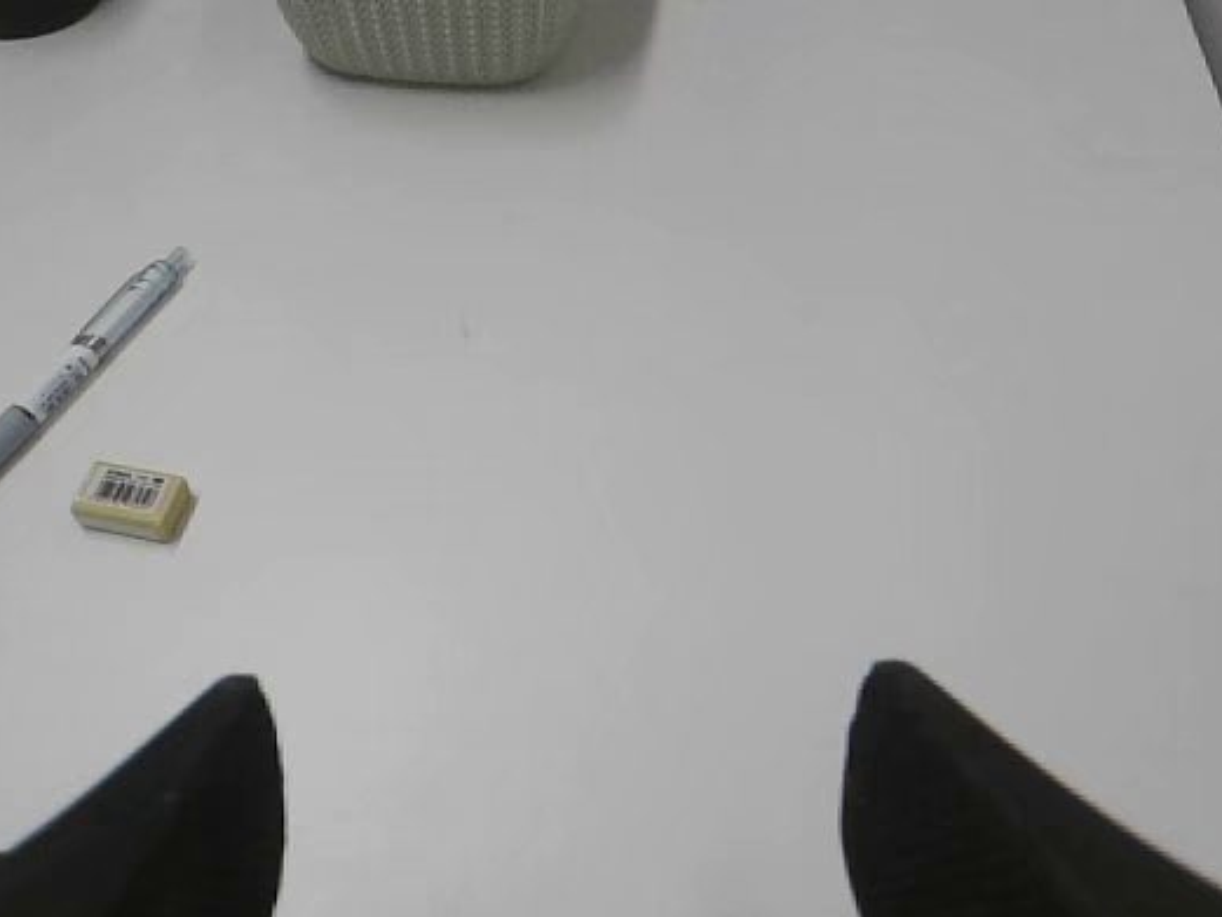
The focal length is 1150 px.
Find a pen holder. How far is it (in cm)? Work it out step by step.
Pixel: (397, 41)
Edges: (303, 43), (564, 43)
Size in the image = 564 − 303 = 261 px
Physical size ≈ 11.4 cm
Distance = focal length × physical size ÷ size in the image = 1150 × 11.4 ÷ 261 = 50.2 cm
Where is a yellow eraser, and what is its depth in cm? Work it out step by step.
Pixel: (132, 503)
Edges: (80, 491), (188, 511)
Size in the image = √((188 − 80)² + (511 − 491)²) = 110 px
Physical size ≈ 3.5 cm
Distance = focal length × physical size ÷ size in the image = 1150 × 3.5 ÷ 110 = 36.6 cm
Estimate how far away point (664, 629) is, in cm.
37.0
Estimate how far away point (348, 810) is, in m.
0.338
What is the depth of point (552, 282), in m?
0.453
